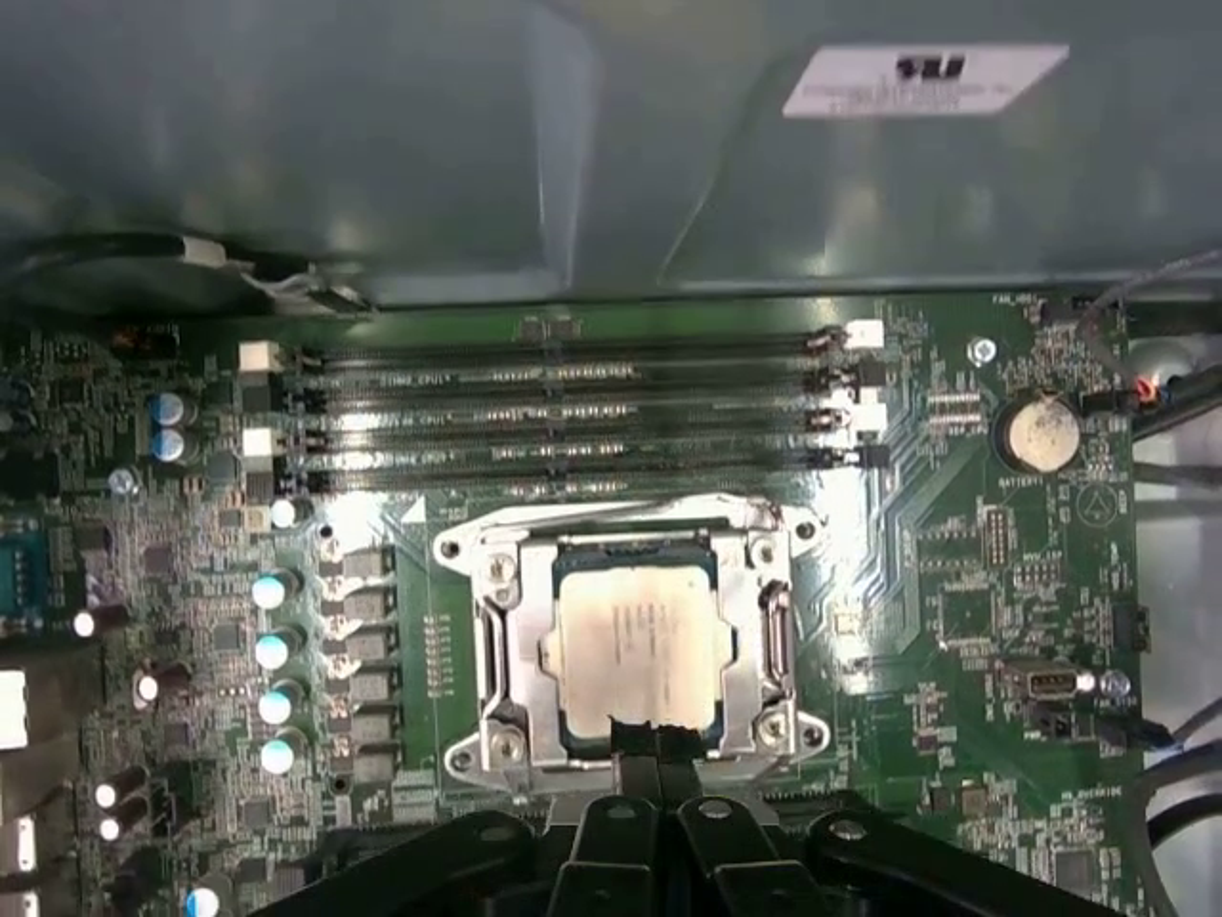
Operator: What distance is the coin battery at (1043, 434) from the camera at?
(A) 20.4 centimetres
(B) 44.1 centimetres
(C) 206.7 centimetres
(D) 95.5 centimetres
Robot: A
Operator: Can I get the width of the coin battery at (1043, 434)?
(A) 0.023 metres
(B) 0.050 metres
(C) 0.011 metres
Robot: A
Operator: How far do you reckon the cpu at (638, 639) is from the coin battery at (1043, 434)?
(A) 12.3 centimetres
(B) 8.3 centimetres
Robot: A
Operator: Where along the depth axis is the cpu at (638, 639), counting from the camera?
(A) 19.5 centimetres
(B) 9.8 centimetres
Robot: A
